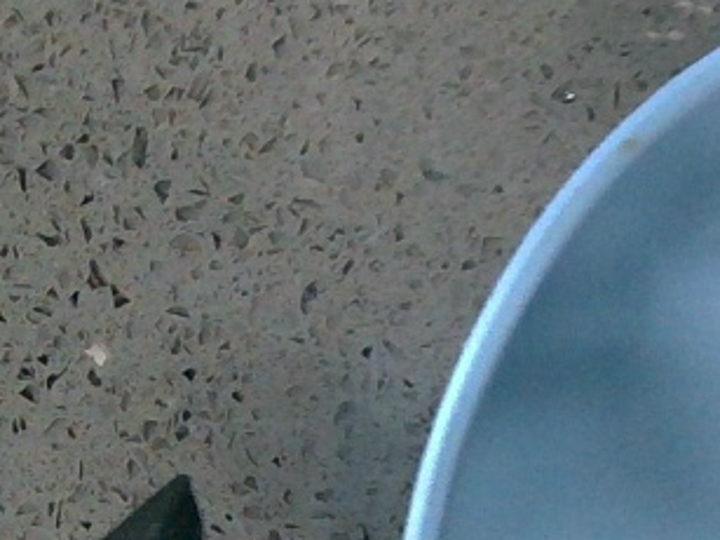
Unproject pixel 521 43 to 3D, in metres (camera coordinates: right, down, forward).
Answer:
(0.025, -0.034, 0.141)

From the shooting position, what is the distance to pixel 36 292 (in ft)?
0.41

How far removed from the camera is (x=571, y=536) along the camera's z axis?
12.4cm

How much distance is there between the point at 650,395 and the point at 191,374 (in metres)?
0.06

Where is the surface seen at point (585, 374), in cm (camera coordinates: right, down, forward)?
(3.1, 1.4, 12.5)

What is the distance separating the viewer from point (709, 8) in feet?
0.48

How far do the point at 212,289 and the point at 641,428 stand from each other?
62mm

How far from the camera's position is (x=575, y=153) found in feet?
0.46

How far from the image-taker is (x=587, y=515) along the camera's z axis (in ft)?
0.41

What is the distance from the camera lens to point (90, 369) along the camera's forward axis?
0.12 m

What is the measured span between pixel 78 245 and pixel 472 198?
5.5 cm

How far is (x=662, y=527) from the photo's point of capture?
12.6 cm

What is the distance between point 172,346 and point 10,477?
2.6cm

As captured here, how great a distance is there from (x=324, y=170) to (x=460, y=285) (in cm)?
2.5

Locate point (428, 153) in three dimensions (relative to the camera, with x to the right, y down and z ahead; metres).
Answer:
(0.010, -0.017, 0.136)

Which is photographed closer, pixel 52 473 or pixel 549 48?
pixel 52 473

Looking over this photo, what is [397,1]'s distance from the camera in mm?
140

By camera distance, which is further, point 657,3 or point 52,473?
point 657,3

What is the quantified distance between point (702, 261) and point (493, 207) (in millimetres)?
30

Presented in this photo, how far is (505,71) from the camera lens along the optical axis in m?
0.14
